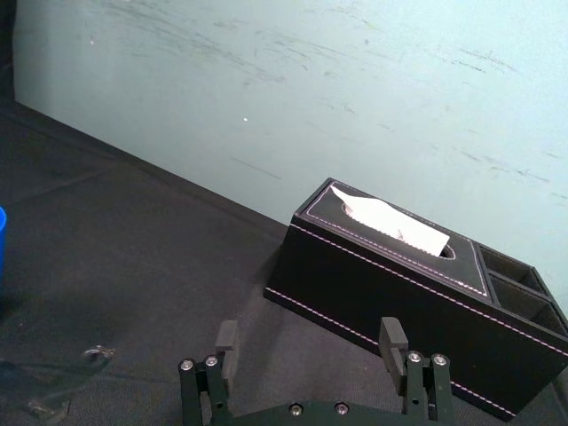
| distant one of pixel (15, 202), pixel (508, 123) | pixel (508, 123) |
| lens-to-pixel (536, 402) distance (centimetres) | 33.4 |
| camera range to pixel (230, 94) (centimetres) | 71.0 |
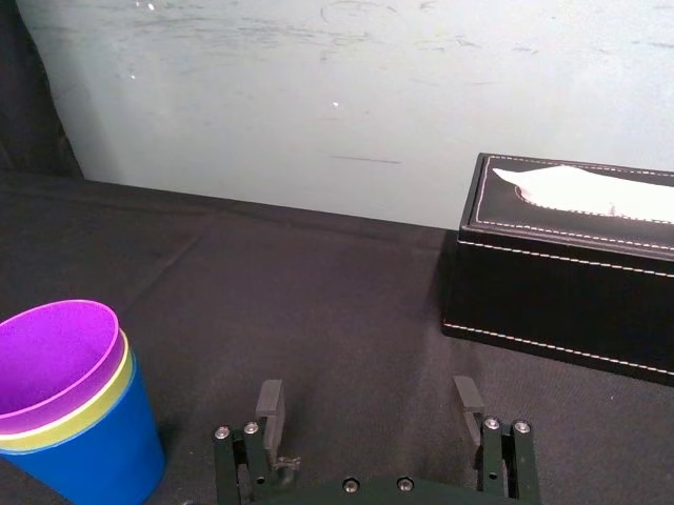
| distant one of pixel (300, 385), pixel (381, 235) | pixel (381, 235) |
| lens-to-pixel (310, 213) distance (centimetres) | 46.7 |
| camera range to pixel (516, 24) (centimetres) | 52.5 |
